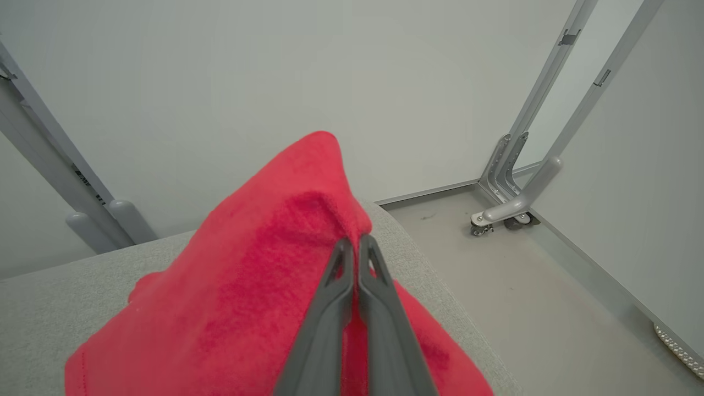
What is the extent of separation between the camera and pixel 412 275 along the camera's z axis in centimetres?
28.9

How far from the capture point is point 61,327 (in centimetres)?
21.4

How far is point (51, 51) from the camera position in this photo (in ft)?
0.903

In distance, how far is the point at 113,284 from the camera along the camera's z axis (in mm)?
247

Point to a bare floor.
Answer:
(523, 296)
